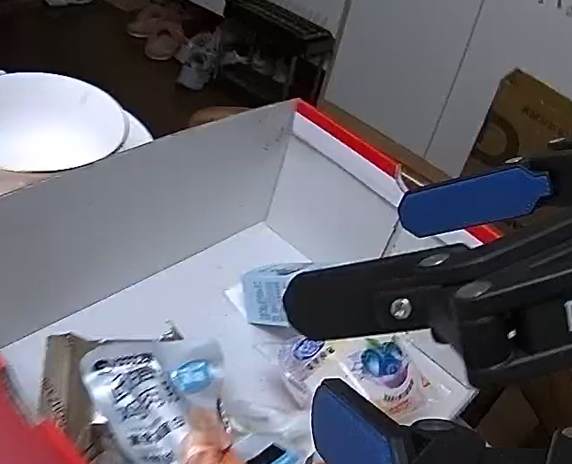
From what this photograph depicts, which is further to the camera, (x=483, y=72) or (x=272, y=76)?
(x=272, y=76)

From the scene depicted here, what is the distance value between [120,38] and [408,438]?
101.65 inches

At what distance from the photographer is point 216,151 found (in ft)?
1.351

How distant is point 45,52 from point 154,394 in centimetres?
224.0

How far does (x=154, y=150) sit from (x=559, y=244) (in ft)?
0.893

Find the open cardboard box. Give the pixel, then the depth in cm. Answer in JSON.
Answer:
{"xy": [11, 421], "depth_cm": 23.4}

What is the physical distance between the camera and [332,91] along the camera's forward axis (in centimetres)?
220.3

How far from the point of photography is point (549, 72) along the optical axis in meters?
1.721

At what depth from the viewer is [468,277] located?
14.1 cm

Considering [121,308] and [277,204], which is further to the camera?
[277,204]

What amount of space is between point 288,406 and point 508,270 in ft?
0.894

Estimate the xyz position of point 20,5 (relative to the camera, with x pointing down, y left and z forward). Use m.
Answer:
(-0.967, 1.085, 2.517)

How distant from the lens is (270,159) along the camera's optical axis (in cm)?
46.5

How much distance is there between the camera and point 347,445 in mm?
124

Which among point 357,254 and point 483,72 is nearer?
point 357,254

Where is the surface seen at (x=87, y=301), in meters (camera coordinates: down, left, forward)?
(0.043, 0.121, 0.393)

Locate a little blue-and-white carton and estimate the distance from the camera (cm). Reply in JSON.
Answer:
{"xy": [263, 292], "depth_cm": 40.8}

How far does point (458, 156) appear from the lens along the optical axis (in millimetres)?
2002

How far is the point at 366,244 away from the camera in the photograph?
0.452 metres
